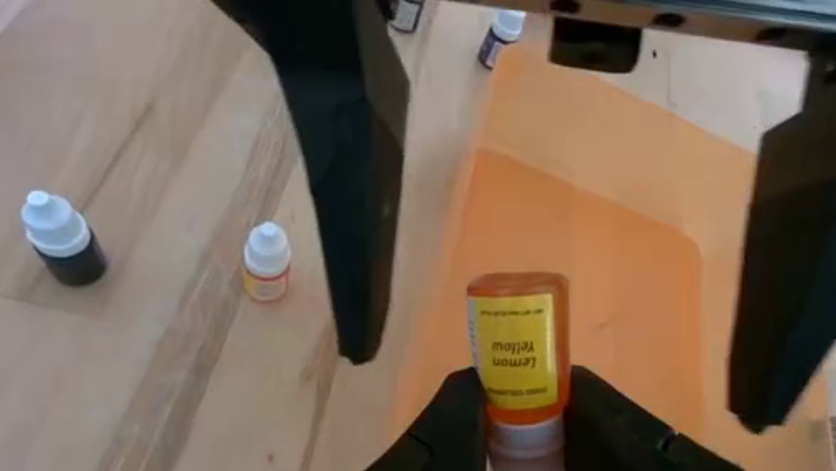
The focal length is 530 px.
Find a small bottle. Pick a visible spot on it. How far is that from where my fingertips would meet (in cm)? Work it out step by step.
Where the fingertips would meet: at (522, 385), depth ≈ 10.9 cm
Small bottle: at (60, 234), depth ≈ 18.4 cm
Ahead = object depth - fingertip depth = 18.4 - 10.9 = 7.5 cm
Right of the fingertips ≈ -15.5 cm
Down from the fingertips ≈ -4.0 cm
Distance = √(ahead² + right² + down²) = √(7.5² + (-15.5)² + (-4.0)²) = 17.7 cm
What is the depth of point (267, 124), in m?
0.274
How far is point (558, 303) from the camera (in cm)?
9.0
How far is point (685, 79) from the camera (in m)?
0.430
